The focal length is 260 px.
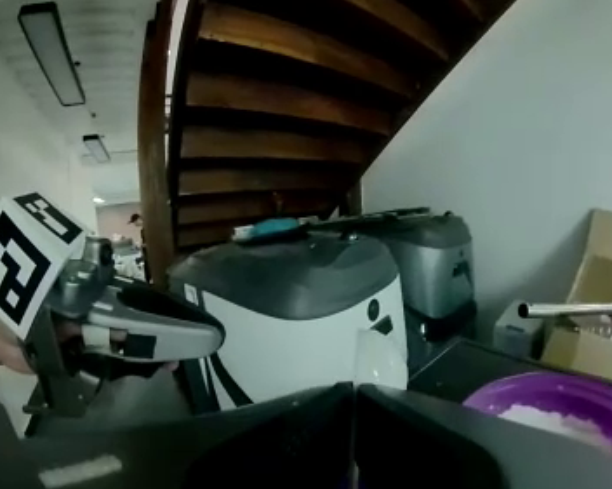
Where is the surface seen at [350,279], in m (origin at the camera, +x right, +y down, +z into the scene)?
(0.090, 0.072, 0.536)

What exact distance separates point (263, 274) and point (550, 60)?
148.1 cm

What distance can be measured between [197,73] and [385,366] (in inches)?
46.84

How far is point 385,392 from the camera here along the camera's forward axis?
9.2 centimetres

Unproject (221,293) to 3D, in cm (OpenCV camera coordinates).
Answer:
(-17.4, 9.8, 53.6)

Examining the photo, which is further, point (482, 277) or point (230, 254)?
point (482, 277)

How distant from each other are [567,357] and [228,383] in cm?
80.3

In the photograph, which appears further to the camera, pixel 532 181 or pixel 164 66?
pixel 164 66

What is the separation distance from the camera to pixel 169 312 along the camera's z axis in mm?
227

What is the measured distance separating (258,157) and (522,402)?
1430mm

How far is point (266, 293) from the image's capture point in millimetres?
491

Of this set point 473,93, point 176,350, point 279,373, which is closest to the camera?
point 176,350

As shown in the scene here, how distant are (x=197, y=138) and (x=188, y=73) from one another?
33.1 cm

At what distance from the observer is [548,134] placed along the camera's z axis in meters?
0.833

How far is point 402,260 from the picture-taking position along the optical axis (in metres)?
0.981

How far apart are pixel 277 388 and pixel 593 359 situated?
0.715 meters

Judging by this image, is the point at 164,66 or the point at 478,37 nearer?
the point at 478,37

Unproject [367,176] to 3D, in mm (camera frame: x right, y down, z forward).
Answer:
(424, -484, 1789)

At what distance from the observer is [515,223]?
1.043 m

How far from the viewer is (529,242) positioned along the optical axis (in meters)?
0.997

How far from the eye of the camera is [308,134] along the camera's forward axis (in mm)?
1480

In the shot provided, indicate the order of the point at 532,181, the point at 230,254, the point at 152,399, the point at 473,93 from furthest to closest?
1. the point at 152,399
2. the point at 473,93
3. the point at 532,181
4. the point at 230,254

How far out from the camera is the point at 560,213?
85.4cm
